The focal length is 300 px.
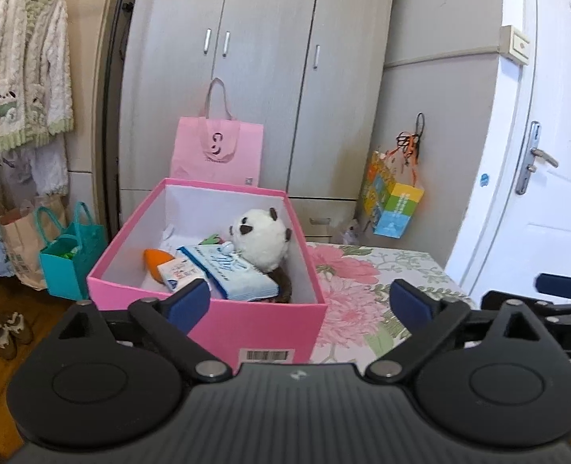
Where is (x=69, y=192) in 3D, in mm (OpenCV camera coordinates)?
(-1004, -161, 1102)

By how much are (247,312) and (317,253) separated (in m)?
0.33

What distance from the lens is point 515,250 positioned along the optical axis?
746 millimetres

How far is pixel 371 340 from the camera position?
13.75 inches

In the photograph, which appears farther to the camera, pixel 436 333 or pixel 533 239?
pixel 533 239

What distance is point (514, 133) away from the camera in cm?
58.7

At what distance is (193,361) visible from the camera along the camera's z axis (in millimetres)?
63

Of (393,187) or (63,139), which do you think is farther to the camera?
(63,139)

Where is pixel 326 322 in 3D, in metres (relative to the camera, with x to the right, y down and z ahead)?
(0.053, 0.119, 0.374)

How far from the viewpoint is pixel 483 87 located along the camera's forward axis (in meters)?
0.59

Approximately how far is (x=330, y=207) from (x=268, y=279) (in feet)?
3.32

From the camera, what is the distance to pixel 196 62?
0.92 meters

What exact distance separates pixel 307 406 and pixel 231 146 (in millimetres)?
1022

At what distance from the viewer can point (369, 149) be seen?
1263 millimetres

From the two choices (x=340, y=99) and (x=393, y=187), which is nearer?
(x=393, y=187)

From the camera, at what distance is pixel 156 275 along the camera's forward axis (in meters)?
0.36

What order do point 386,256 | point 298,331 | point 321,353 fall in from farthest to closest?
point 386,256 → point 321,353 → point 298,331

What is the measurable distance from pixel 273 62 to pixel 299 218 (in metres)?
0.67

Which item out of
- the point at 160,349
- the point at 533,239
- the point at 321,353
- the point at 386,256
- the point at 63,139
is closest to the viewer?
the point at 160,349

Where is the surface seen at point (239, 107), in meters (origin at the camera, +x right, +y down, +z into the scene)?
(-0.177, -0.466, 1.040)

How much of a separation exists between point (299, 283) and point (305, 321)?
9.2 cm

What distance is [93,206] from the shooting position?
1159mm

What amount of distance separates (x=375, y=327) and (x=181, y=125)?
914 mm
